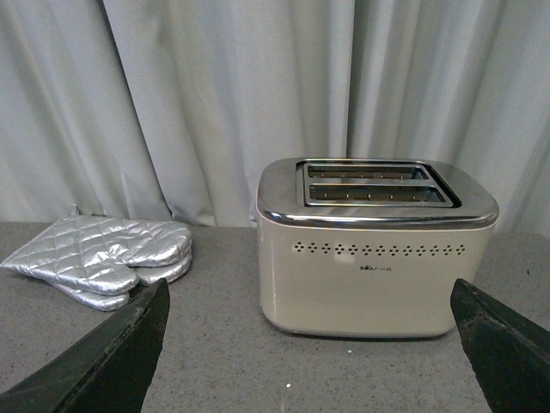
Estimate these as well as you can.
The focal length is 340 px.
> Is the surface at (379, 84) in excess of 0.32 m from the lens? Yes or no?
yes
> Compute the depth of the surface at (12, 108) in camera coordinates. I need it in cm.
53.7 cm
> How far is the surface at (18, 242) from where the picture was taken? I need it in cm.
59.7 cm
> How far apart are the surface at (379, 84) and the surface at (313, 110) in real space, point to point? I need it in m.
0.104 m
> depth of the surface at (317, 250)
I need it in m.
0.342 m
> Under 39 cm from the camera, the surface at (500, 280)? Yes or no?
no
